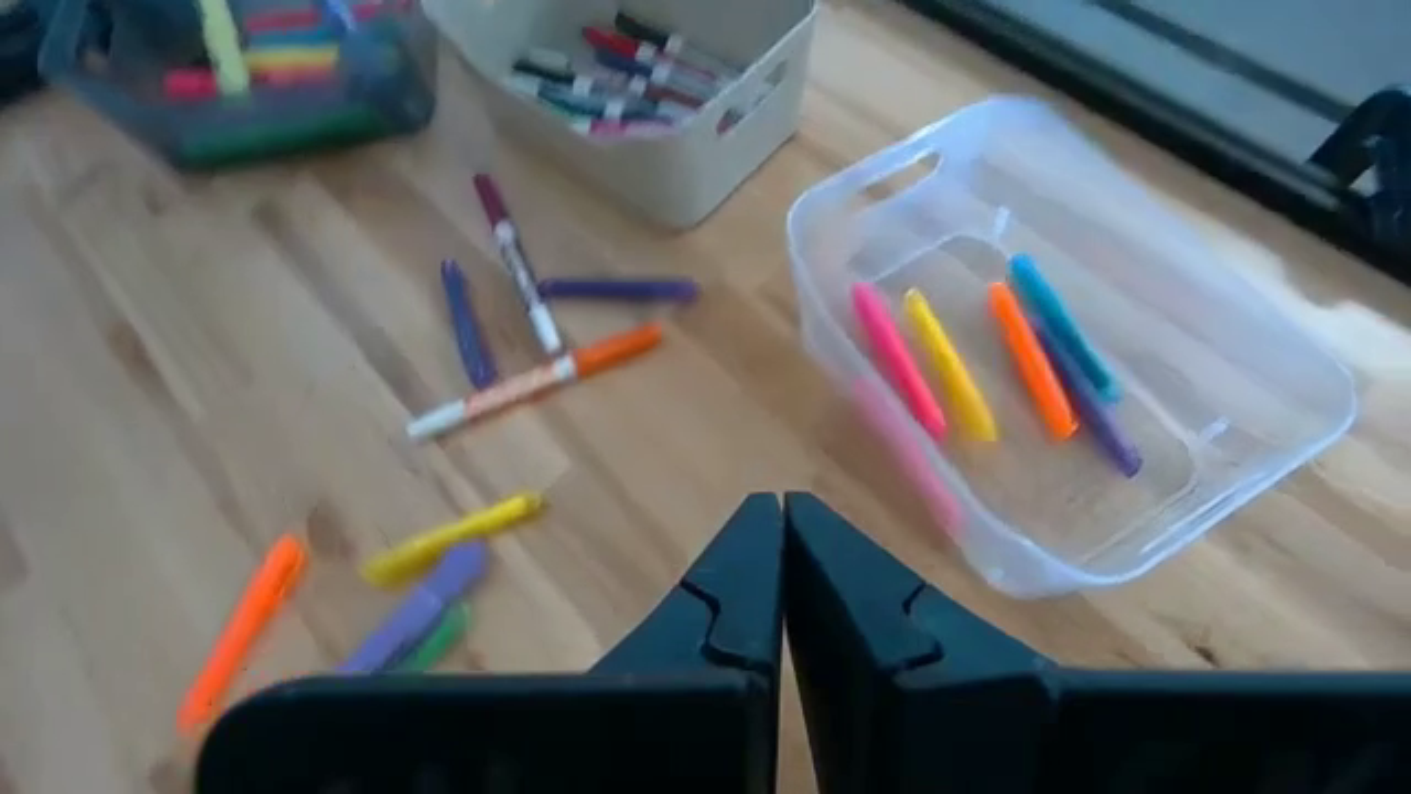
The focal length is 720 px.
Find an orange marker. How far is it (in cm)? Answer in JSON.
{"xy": [1046, 389], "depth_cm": 33.8}
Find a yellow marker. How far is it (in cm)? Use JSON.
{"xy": [966, 398], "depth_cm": 33.9}
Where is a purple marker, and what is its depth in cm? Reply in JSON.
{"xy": [1114, 442], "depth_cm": 33.1}
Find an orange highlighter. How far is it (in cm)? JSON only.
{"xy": [272, 585], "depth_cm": 32.5}
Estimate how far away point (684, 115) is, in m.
0.434
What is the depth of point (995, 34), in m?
0.437
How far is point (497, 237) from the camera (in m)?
0.406
